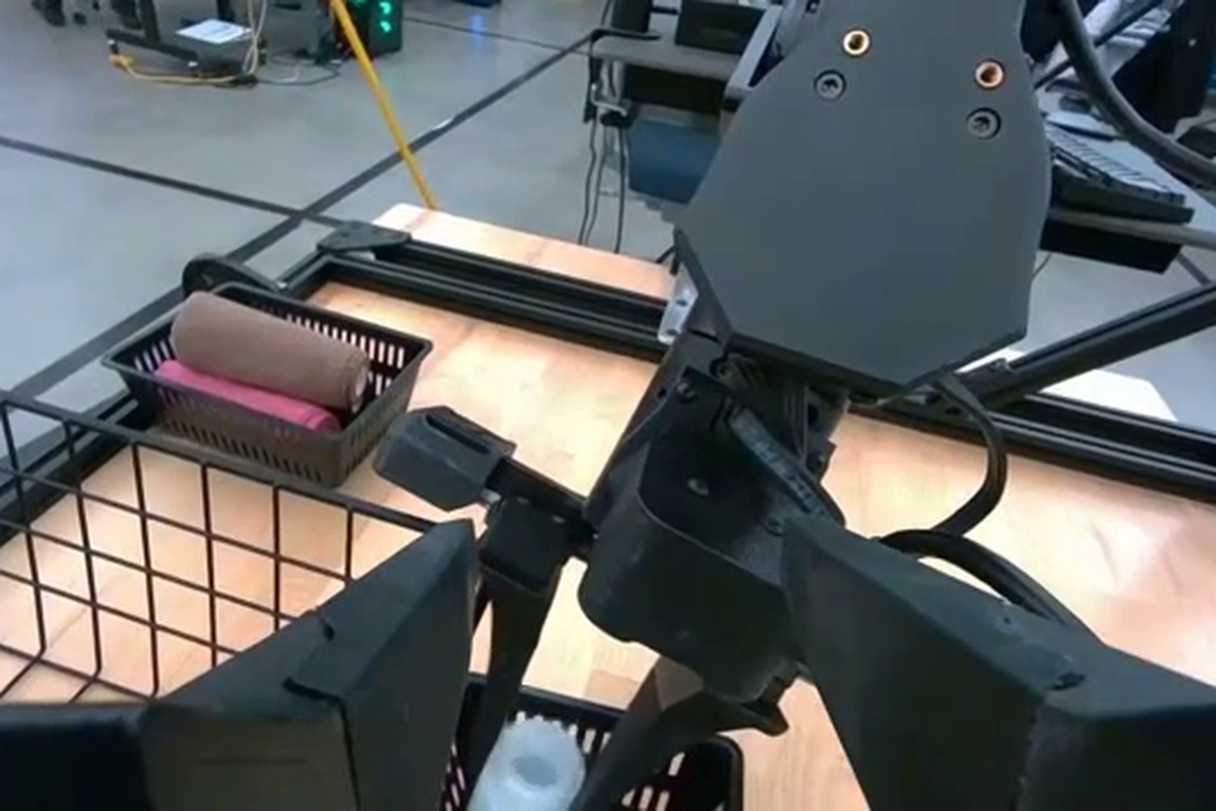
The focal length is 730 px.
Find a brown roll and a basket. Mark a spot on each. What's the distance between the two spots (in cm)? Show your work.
Brown roll: at (235, 341), depth ~ 40.5 cm
Basket: at (316, 453), depth ~ 40.4 cm
Offset across the image ~ 7.7 cm
Depth offset = 40.5 - 40.4 = 0.1 cm
Straight-line distance = sqrt(offset across the image**2 + depth offset**2) = sqrt(7.7**2 + 0.1**2) = 7.7 cm
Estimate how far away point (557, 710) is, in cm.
27.6
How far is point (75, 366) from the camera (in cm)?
189.8
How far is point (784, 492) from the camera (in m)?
0.172
